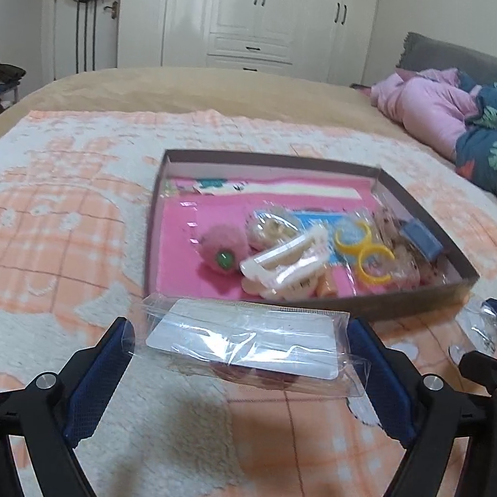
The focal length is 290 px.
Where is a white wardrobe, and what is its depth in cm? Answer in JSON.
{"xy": [292, 9], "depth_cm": 195.0}
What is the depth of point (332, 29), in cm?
209.9
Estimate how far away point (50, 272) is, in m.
0.203
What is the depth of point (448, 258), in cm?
25.9
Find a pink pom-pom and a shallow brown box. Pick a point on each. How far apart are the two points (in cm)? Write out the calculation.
Pink pom-pom: pixel (224, 245), depth ~ 21.4 cm
Shallow brown box: pixel (179, 164), depth ~ 33.5 cm
Gap across the image ~ 11.3 cm
Depth gap = 33.5 - 21.4 = 12.1 cm
Total distance = sqrt(gap across the image**2 + depth gap**2) = sqrt(11.3**2 + 12.1**2) = 16.6 cm
